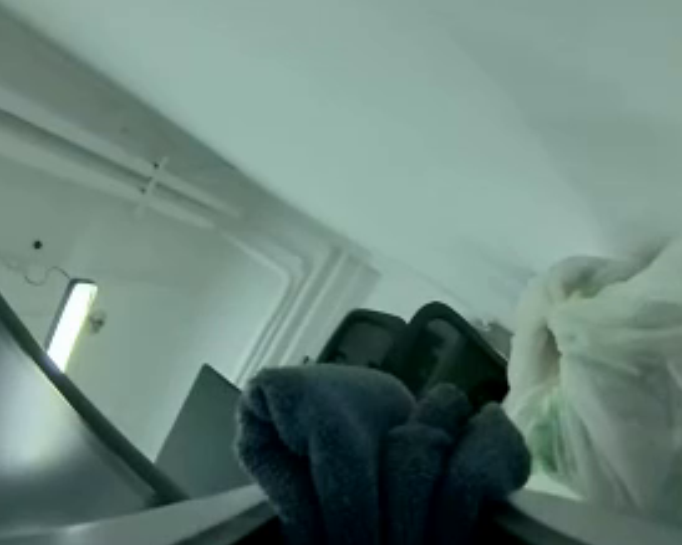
Input: Which of point column 163, row 324 or point column 603, row 195 is the shorter distance from the camera? Format: JSON
Output: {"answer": "point column 603, row 195"}
Input: How far do you reckon point column 113, row 260 is from point column 240, row 284 (m)? Format: JSON
Output: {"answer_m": 1.11}
Input: Estimate the camera's range to point column 384, row 274. (in m) Format: JSON
Output: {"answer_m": 3.29}
